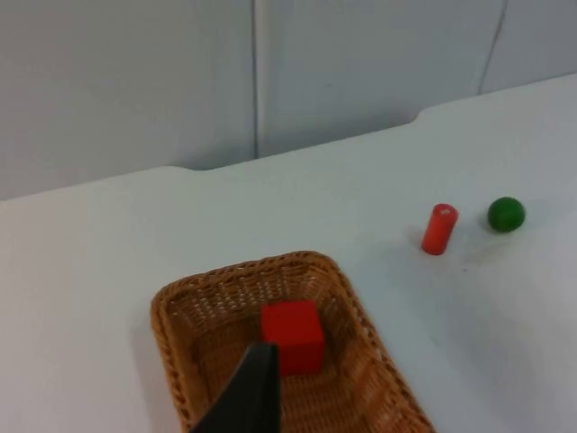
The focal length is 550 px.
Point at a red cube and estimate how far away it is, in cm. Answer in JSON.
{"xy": [293, 336], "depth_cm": 48.9}
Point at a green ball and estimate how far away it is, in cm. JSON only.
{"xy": [506, 214], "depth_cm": 67.5}
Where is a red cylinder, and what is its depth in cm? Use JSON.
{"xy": [439, 229], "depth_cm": 63.6}
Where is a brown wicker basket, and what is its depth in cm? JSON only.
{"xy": [243, 271], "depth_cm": 54.4}
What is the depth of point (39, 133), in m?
0.65
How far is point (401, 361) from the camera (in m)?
0.56
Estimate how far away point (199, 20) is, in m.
0.64
